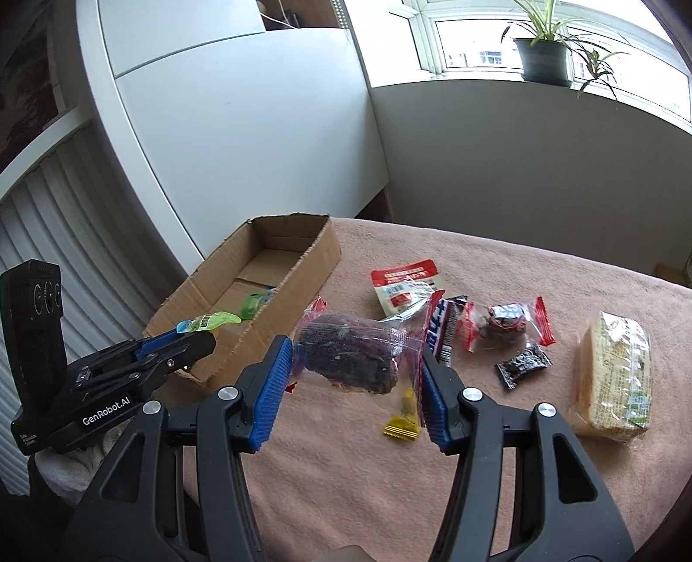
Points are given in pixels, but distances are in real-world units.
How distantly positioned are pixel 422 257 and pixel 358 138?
470 millimetres

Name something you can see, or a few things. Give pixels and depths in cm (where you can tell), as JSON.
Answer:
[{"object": "dark cake", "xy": [349, 357], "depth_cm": 9.7}, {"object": "red-topped packet", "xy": [404, 287], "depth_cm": 27.5}, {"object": "small black packet", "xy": [522, 367], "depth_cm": 18.0}, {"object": "yellow candy", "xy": [401, 423], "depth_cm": 18.3}, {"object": "wrapped yellow cake", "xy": [612, 377]}, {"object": "potted plant", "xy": [545, 59]}]

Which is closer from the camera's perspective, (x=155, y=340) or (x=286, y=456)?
(x=155, y=340)

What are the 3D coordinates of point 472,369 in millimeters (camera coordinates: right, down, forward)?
(109, 77, 205)

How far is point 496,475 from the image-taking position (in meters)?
0.040

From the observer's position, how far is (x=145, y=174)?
0.870ft

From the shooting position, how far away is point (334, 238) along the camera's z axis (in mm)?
340

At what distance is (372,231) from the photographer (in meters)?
0.388

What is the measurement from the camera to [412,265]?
300 millimetres

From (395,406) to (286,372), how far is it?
0.452 feet

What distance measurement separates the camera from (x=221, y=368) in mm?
199

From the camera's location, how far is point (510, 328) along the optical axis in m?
0.194

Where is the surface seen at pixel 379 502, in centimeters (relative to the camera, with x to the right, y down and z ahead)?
(2.4, 16.1, 14.3)

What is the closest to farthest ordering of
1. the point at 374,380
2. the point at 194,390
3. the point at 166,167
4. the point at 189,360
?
the point at 374,380 < the point at 189,360 < the point at 194,390 < the point at 166,167

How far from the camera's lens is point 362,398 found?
213 mm

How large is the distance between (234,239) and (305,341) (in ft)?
1.087

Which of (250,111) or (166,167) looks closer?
(166,167)

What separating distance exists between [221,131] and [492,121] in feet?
1.974
